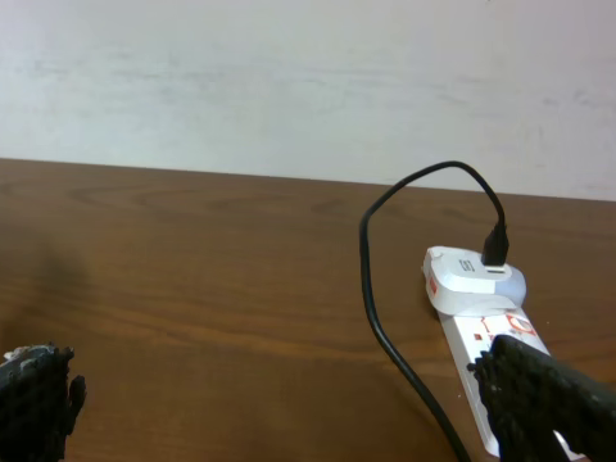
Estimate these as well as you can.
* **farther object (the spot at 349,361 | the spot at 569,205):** spot at 569,205
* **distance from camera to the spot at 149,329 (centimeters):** 34
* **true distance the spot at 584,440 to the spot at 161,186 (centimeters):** 58
